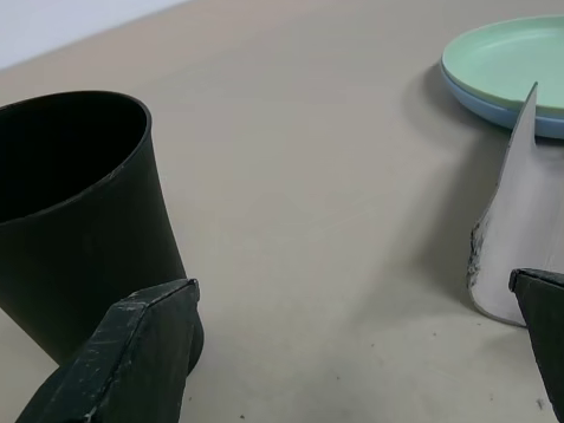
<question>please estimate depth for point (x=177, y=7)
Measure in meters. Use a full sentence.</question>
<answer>Point (x=177, y=7) lies at roughly 0.577 meters from the camera.</answer>
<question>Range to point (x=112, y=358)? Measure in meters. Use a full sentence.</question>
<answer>The range from the camera to point (x=112, y=358) is 0.066 meters.</answer>
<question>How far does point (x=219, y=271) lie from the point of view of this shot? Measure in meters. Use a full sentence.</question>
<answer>Point (x=219, y=271) sits 0.254 meters from the camera.</answer>
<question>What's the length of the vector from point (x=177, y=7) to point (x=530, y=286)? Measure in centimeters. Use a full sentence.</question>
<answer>Going straight from point (x=177, y=7) to point (x=530, y=286) covers 57.6 centimeters.</answer>
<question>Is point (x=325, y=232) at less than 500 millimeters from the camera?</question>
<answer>Yep.</answer>
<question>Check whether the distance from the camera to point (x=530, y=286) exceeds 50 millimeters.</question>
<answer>Yep.</answer>
